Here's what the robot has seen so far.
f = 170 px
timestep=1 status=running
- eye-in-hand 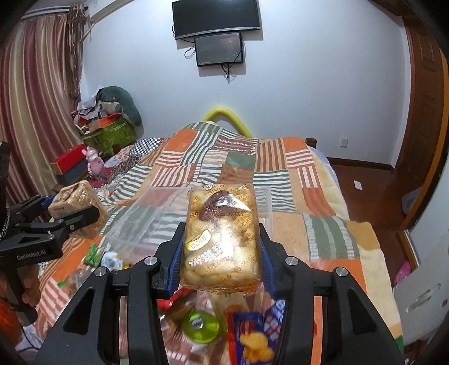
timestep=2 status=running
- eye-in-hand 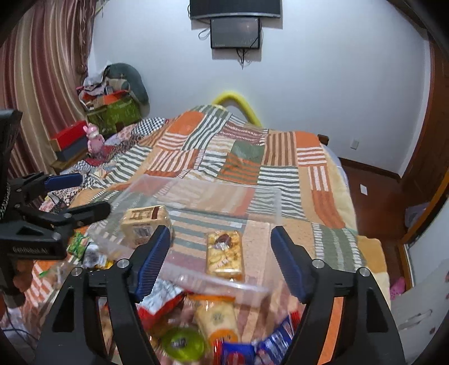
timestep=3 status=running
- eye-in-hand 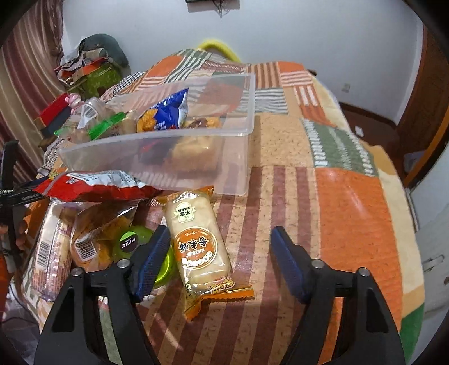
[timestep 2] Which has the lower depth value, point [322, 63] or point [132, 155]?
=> Point [132, 155].
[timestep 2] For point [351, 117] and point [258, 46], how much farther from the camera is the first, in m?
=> Approximately 0.173 m.
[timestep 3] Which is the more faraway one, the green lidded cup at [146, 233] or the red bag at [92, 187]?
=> The green lidded cup.
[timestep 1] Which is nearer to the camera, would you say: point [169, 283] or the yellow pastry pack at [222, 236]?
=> Point [169, 283].
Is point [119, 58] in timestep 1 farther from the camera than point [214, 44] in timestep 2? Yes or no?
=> Yes.
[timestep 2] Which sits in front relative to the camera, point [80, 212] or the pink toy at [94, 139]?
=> Point [80, 212].
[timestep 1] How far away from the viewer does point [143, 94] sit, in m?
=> Approximately 1.475 m.
